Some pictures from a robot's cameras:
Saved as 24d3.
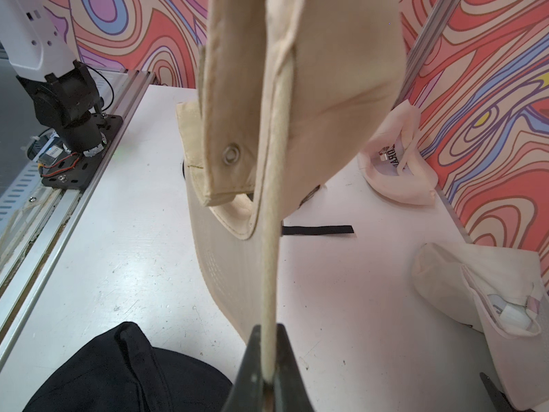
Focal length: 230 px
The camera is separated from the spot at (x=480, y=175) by four hundred seventy-seven millimetres.
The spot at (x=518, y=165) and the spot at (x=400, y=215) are two hundred seven millimetres apart.
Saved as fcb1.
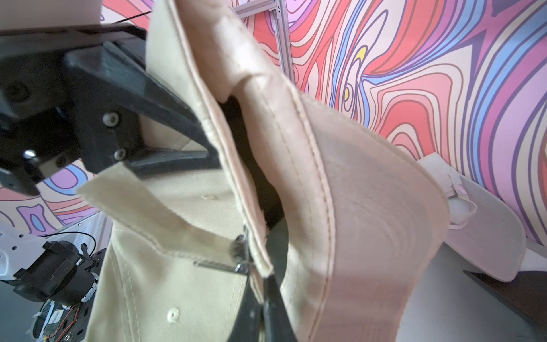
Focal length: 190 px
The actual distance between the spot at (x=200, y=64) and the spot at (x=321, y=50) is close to six hundred twenty-six millimetres.
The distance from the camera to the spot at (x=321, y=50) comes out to five hundred seventy-four millimetres.
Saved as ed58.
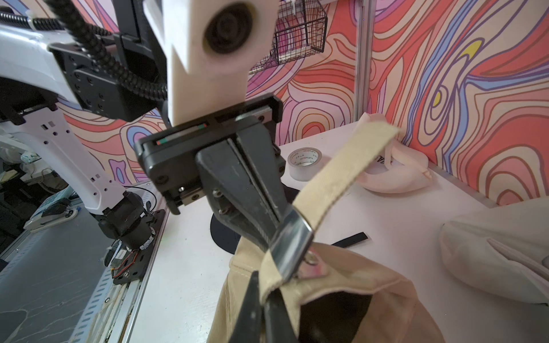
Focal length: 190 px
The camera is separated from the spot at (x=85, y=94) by one hundred eighty-eight millimetres.
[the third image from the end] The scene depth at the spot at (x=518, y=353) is three hundred sixteen millimetres.
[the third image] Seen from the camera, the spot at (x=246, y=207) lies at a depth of one hundred one millimetres.
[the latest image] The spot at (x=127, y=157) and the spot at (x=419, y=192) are eight hundred ninety-five millimetres apart.
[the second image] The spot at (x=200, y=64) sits sixty-two millimetres from the camera.
